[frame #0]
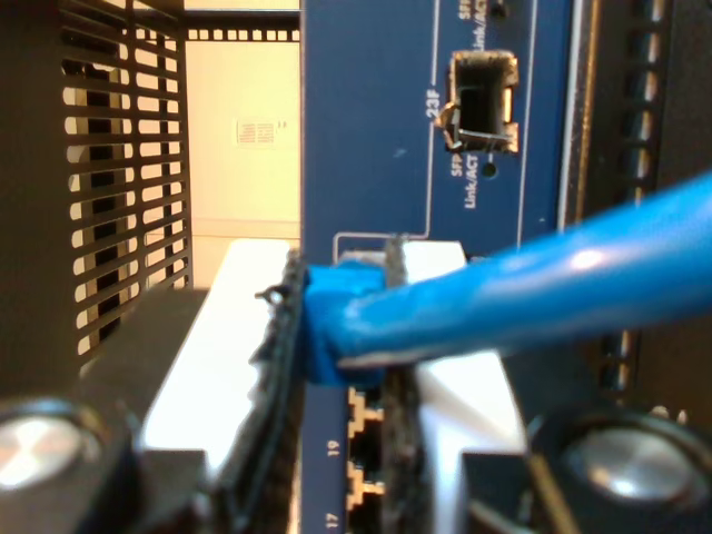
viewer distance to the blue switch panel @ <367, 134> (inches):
4.4
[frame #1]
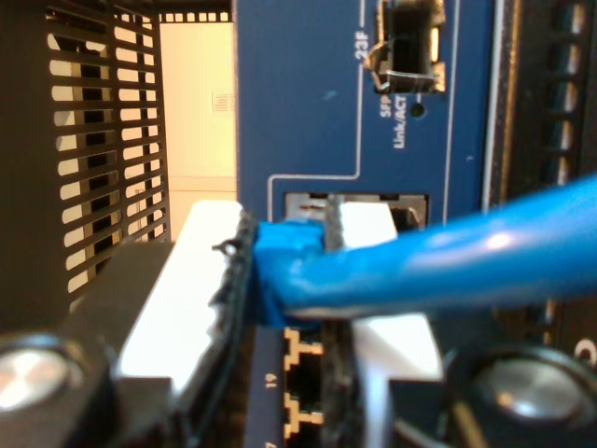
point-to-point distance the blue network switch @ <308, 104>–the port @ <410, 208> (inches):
1.0
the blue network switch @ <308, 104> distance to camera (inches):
3.9
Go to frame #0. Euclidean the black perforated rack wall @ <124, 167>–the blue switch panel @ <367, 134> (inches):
12.5
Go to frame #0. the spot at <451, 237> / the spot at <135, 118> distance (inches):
13.5
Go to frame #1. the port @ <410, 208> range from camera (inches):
4.0
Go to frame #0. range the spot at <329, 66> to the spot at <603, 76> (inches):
1.7
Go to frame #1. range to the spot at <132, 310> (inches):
2.9
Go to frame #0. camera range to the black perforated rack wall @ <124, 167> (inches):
15.6
